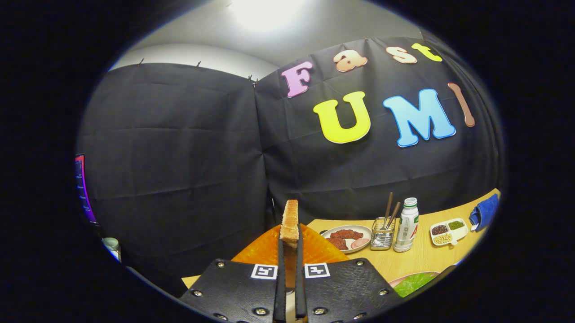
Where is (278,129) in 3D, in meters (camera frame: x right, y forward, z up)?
(-0.093, 1.028, 0.315)

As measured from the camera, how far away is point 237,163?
901 mm

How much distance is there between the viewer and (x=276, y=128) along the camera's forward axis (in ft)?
3.407

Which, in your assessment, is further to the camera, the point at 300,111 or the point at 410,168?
the point at 300,111

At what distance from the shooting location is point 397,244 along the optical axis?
0.290 m

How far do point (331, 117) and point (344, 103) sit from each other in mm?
129

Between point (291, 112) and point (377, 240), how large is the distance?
97.1 cm

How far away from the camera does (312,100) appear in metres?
0.860

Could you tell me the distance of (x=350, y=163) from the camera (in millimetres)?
731

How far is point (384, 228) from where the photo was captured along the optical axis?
1.144 feet

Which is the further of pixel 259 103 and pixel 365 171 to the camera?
pixel 259 103

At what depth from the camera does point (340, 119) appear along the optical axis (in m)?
0.753

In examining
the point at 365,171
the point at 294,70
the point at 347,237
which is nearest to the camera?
the point at 347,237

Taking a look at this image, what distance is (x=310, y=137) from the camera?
0.872 metres

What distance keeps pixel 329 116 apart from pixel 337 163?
320 mm

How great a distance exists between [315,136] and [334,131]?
12.9cm

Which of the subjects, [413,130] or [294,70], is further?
[294,70]

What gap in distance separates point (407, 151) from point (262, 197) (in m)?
0.953

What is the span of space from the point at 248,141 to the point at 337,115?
62.8 cm

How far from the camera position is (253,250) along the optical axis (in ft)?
0.285

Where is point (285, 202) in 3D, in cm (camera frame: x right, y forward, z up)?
(-4.0, 100.6, -27.9)

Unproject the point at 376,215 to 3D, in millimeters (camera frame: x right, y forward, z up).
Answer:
(440, 633, -283)

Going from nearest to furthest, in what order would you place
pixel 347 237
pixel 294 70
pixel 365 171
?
1. pixel 347 237
2. pixel 365 171
3. pixel 294 70
